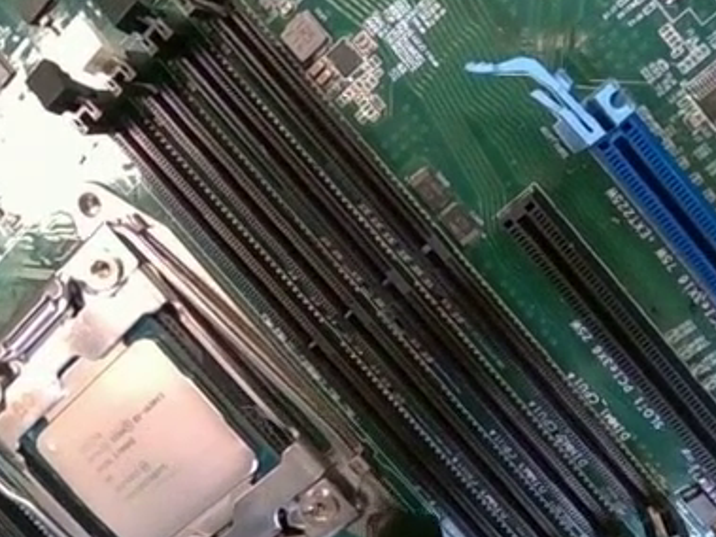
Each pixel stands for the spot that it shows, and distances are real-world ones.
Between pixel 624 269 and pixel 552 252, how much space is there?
0.017 m

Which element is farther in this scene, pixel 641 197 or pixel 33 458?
pixel 33 458

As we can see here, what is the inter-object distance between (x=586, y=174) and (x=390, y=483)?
77 mm

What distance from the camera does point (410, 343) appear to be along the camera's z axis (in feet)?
0.494

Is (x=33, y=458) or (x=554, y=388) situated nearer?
(x=554, y=388)

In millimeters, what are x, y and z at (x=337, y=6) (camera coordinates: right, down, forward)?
(-4, -49, 145)

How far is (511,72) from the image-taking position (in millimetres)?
131

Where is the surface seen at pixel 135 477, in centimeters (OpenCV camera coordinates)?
(-5.1, 4.8, 16.5)

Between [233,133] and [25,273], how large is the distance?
6.1cm

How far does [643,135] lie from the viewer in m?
0.128

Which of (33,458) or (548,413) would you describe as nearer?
(548,413)

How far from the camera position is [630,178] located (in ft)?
0.427

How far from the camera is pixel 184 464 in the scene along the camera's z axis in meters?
0.162

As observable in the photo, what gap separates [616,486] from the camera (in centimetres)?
14.9

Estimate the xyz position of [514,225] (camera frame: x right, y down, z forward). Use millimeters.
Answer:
(28, -7, 136)

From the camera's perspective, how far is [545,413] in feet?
0.491

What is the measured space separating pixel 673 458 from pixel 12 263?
15.0 cm

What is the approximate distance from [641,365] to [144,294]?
100mm

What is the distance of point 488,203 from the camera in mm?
147

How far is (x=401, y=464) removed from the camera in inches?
6.23

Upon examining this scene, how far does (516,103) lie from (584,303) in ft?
0.129
